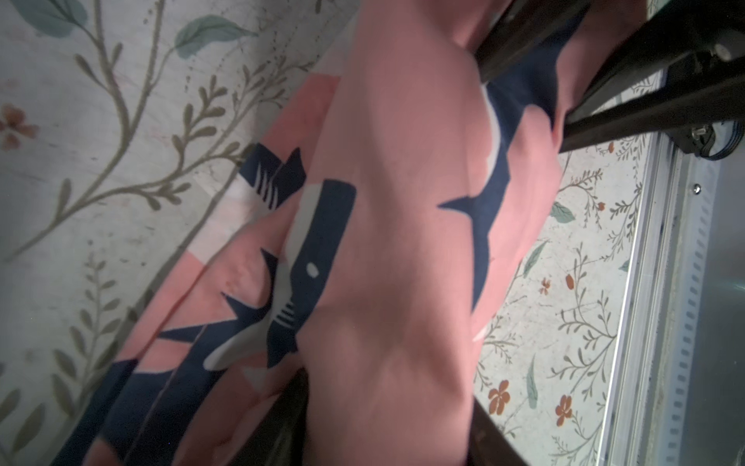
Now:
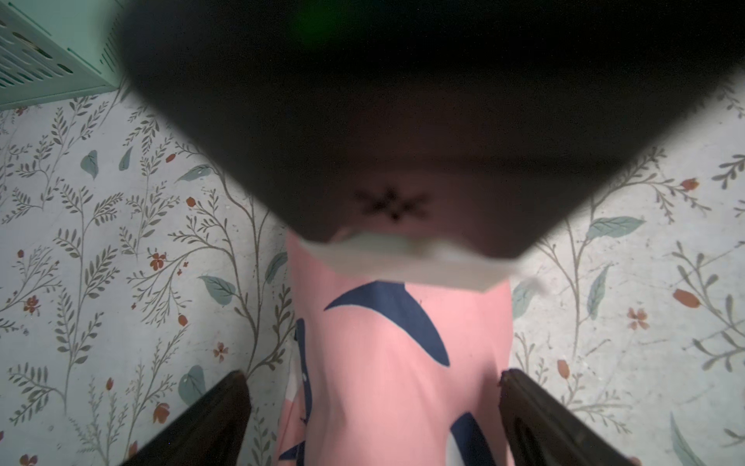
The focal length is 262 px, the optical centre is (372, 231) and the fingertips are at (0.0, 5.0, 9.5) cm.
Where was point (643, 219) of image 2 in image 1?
[575, 216]
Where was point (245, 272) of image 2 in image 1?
[127, 1]
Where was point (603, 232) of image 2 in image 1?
[554, 213]
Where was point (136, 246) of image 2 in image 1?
out of view
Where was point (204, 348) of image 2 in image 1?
out of view
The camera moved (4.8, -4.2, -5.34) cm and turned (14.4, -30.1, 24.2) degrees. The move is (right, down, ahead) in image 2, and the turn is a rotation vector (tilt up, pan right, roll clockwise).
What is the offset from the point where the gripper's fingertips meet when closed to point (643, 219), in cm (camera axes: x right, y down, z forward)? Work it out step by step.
In image 1: (575, 216)
Lens distortion: small
Corrected for the turn = (575, 216) rotated by (-14.4, 30.1, -24.2) degrees = (932, 93)
Parallax in x = 932 − 643 = 289 px
Pixels from centre = 932 − 372 = 560 px
Depth = (focal length × move right − pixels from centre × move ahead) ÷ parallax = (262 × 4.8 − 560 × (-5.34)) ÷ 289 = (1257.6 − (-2990.4)) ÷ 289 = 4248 ÷ 289 = 14.7 cm
Right of the camera = (x − centre x) × depth ÷ focal length = (643 − 372) × 14.7 ÷ 262 = 15.2 cm
Down from the camera = (y − centre y) × depth ÷ focal length = (219 − 231) × 14.7 ÷ 262 = -0.7 cm
From the fingertips = (right, down, depth) − fingertips = (15.2, -0.7, 14.7) − (0.0, 5.0, 9.5) = (15.2, -5.7, 5.2) cm
Is that point where the fingertips would close? no
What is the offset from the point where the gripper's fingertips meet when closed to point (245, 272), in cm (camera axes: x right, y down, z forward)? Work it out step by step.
In image 1: (127, 1)
Lens distortion: small, but non-square pixels can throw off triangulation
Depth ≈ 18.1 cm
Right of the camera ≈ -8.8 cm
Down from the camera ≈ 2.6 cm
From the fingertips = (right, down, depth) − fingertips = (-8.8, 2.6, 18.1) − (0.0, 5.0, 9.5) = (-8.8, -2.4, 8.6) cm
Is that point where the fingertips would close? no
